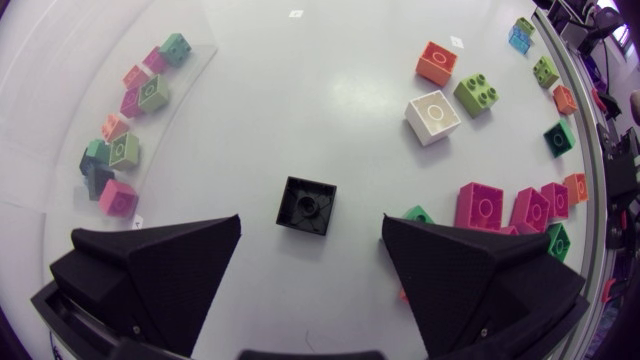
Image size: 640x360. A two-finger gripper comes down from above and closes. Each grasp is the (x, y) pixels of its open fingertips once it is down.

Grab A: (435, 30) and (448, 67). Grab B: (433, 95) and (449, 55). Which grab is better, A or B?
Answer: B

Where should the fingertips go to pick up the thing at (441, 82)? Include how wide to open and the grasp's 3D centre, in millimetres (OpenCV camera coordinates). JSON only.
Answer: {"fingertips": [[421, 48], [440, 94]], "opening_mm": 59, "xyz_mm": [113, -88, 178]}

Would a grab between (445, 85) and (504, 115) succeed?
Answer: No

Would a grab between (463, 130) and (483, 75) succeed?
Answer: Yes

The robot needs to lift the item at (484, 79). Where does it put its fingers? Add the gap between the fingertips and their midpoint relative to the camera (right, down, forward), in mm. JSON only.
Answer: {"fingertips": [[455, 100], [496, 104]], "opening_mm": 52, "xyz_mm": [153, -56, 162]}

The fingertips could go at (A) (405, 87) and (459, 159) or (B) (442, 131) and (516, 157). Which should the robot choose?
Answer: A

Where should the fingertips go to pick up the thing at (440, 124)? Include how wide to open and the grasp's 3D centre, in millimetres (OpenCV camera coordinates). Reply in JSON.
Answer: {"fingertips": [[378, 111], [472, 135]], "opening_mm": 84, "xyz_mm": [94, -32, 161]}

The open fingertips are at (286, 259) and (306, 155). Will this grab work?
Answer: Yes

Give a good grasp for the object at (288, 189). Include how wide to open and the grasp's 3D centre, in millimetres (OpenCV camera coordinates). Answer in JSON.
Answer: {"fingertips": [[273, 200], [349, 217]], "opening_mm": 54, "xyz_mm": [0, 31, 152]}

